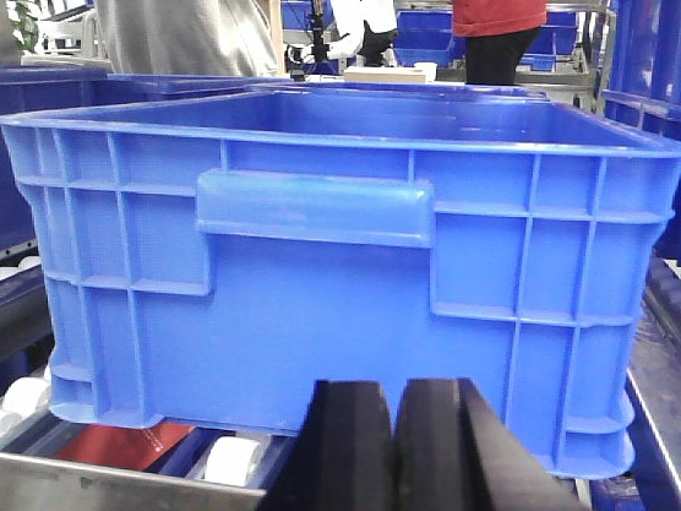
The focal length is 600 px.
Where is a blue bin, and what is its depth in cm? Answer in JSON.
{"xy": [338, 276], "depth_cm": 27.8}
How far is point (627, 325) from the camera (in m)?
0.275
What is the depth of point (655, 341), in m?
0.400
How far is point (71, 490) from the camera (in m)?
0.268
